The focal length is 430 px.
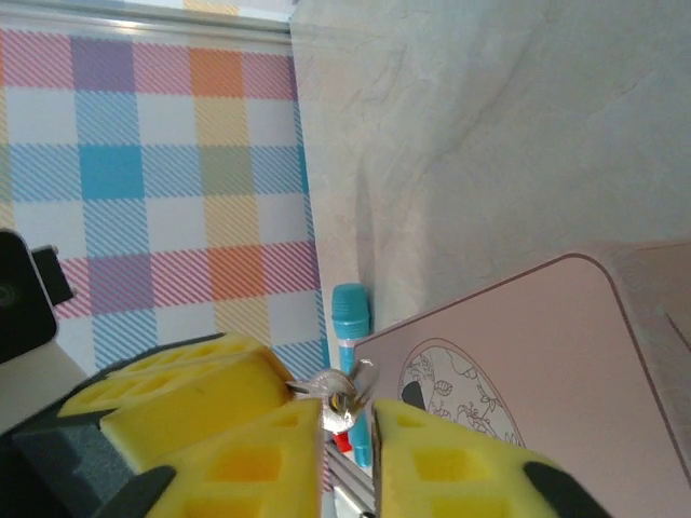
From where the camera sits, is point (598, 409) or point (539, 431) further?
point (539, 431)

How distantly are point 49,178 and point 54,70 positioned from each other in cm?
17.0

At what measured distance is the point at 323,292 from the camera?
66.7 cm

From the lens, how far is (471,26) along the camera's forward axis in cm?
30.6

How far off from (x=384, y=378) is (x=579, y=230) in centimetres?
15.6

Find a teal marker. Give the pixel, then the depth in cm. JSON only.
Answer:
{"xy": [349, 313], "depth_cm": 49.2}

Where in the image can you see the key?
(343, 389)

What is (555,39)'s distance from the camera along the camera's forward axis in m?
0.243

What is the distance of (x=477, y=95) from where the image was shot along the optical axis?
1.007 ft

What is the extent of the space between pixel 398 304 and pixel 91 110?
569mm

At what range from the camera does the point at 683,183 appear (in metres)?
0.190

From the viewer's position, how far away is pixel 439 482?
6.0 centimetres

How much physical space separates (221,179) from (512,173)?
53.9 cm

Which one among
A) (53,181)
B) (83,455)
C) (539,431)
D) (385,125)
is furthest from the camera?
(53,181)

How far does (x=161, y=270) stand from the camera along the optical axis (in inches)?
26.11

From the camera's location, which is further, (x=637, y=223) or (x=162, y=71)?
(x=162, y=71)

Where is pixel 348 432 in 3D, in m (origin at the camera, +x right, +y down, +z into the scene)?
(0.010, 0.213, 0.525)

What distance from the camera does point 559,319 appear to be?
157 mm

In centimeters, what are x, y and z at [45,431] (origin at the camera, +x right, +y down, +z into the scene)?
(-7.3, 4.2, 10.4)
